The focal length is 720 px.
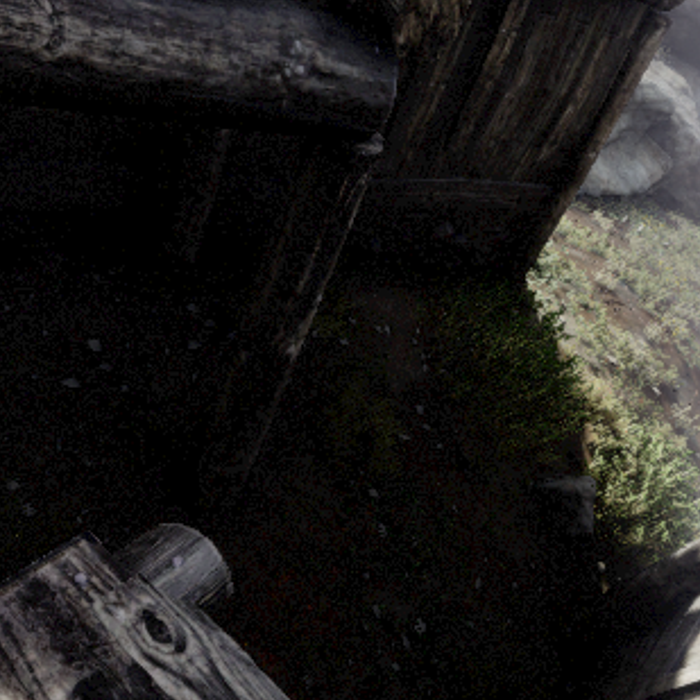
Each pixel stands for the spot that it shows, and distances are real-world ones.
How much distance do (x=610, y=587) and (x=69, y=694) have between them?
7.34 meters

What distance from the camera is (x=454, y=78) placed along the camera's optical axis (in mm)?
6773

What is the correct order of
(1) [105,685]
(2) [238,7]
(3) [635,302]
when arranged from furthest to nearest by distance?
(3) [635,302] > (2) [238,7] > (1) [105,685]

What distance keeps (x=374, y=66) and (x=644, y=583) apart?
18.1 ft

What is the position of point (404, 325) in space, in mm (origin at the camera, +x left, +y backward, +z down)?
(-541, -7805, -253)

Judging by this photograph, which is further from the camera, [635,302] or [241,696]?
[635,302]

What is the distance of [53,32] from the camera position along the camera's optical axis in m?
2.68

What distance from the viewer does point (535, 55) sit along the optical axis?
708 cm

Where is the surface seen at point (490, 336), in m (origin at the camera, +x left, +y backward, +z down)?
(-1.51, -8.19, -0.14)

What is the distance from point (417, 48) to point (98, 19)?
1.53m

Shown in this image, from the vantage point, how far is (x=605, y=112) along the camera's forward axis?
812 centimetres

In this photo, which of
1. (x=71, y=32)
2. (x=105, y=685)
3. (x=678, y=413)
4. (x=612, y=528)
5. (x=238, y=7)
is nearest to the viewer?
(x=105, y=685)

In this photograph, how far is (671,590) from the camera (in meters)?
6.64

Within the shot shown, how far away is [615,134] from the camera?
15.4 metres

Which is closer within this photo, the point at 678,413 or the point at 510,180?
the point at 510,180

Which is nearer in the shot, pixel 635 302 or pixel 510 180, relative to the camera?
pixel 510 180

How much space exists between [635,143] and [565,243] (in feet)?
18.5

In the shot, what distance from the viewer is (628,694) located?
564cm

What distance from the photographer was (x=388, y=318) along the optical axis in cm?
771

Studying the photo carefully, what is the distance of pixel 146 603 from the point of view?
1.78 meters

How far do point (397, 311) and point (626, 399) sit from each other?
142 inches

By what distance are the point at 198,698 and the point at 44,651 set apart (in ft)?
1.24

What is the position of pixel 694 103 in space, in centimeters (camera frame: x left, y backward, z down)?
(-835, -1869, -604)
